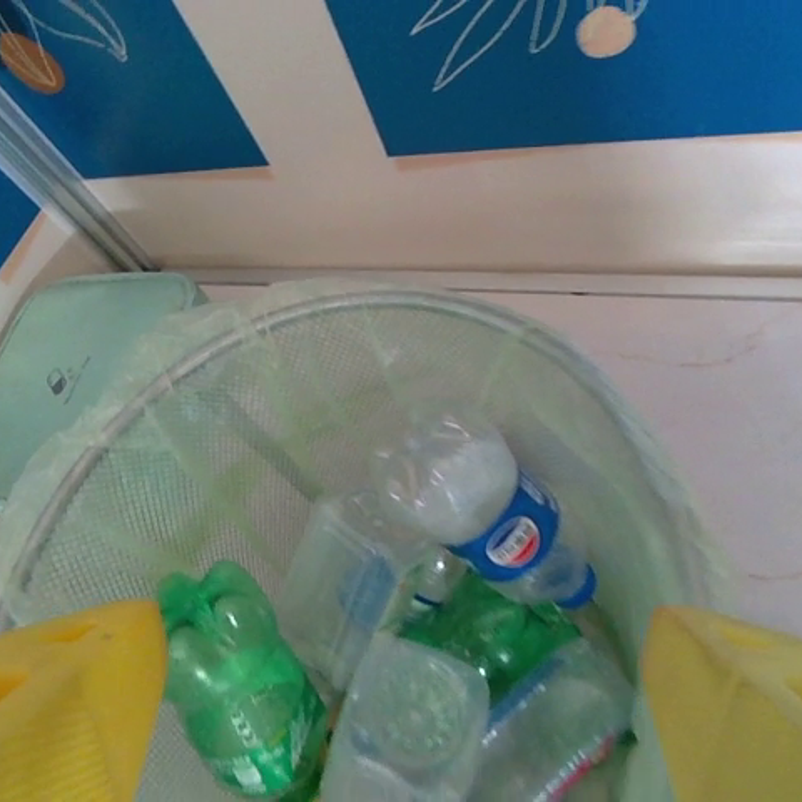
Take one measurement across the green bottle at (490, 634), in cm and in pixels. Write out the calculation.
True size ≈ 5.8 cm
Edge pixels: (454, 591), (524, 674)
Size in pixels = √((524 - 454)² + (674 - 591)²) = 109 px
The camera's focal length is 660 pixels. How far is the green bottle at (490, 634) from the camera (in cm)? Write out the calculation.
Distance from the camera = focal length · true size / size in pixels = 660 · 5.8 / 109 = 35.1 cm
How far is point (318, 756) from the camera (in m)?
0.304
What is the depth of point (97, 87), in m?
0.597
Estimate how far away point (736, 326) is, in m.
0.527
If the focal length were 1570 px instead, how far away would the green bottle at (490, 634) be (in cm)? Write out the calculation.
Distance from the camera = focal length · true size / size in pixels = 1570 · 5.8 / 109 = 83.5 cm
